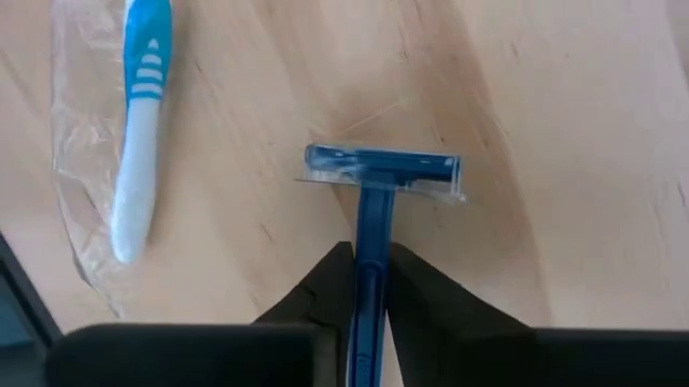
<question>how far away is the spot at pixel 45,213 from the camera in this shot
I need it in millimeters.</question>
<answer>140 mm</answer>
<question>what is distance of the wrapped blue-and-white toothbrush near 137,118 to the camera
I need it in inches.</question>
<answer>4.2 in</answer>
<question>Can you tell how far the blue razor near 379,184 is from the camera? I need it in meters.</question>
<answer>0.090 m</answer>
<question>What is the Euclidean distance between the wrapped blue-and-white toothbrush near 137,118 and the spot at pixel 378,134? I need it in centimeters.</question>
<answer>7.4 cm</answer>
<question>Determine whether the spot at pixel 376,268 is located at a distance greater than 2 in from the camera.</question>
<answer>yes</answer>
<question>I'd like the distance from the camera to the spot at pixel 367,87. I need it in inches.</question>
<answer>3.9 in</answer>
